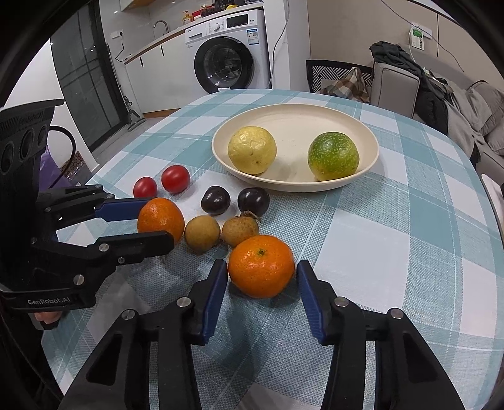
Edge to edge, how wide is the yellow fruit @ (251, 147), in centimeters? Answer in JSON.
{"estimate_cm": 4}

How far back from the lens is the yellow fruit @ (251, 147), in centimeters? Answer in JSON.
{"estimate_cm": 16}

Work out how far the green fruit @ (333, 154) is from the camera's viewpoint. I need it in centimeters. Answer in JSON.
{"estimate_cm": 14}

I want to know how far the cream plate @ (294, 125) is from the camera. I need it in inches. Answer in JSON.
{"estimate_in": 10}

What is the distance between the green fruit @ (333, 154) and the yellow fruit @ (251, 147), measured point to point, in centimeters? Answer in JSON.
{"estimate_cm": 7}

